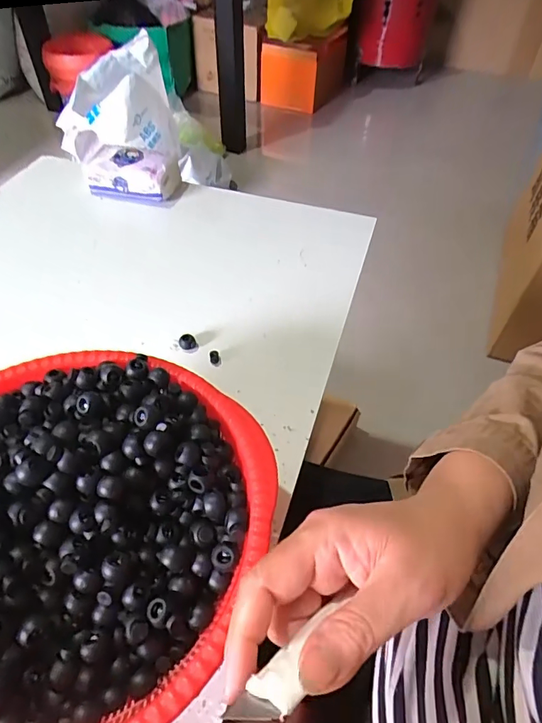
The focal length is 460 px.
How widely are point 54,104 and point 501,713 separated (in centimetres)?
230.9

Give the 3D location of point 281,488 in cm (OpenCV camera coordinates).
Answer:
(0.8, 9.9, 35.7)

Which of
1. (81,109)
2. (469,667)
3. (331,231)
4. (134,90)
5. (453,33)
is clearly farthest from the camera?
(453,33)

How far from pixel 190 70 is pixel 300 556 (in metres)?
2.520

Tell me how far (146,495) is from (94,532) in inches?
1.35

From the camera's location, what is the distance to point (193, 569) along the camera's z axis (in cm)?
26.5

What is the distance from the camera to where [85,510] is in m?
0.262

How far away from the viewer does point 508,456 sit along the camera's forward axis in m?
0.252

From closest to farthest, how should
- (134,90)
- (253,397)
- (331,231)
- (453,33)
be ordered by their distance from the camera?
(253,397)
(331,231)
(134,90)
(453,33)

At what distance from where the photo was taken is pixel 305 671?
6.39 inches

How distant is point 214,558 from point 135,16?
2.063 m

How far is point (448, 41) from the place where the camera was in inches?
64.72

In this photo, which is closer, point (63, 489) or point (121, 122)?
point (63, 489)

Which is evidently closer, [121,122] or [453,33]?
[121,122]

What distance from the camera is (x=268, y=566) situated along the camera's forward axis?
7.71 inches

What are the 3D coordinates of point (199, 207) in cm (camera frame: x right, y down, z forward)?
(-9.8, -20.9, 62.5)

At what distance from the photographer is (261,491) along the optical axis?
265mm

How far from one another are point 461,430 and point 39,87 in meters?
2.290

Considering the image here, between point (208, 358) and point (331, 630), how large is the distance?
29.8 cm

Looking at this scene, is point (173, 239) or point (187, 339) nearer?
point (187, 339)

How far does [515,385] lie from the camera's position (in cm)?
30.1

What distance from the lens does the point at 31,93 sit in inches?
75.78

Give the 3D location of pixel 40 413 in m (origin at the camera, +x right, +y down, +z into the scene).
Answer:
(-0.146, 0.033, 0.290)
